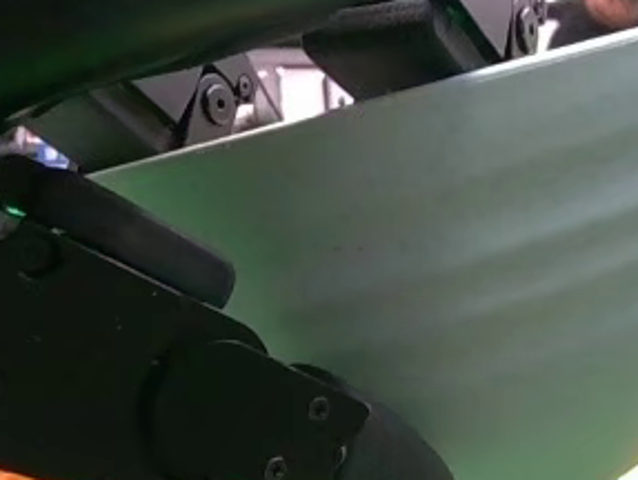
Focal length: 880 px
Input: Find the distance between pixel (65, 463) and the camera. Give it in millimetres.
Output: Pixel (65, 463) sits about 112 millimetres away.
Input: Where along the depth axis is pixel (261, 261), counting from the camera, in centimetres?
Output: About 15.0 centimetres from the camera.
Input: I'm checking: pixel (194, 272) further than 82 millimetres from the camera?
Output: Yes
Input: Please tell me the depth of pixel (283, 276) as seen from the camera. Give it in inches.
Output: It's 5.9 inches away.
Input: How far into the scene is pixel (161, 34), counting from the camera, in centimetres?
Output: Pixel (161, 34) sits about 8.9 centimetres away.
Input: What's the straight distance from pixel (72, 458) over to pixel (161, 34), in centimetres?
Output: They're about 5.5 centimetres apart.
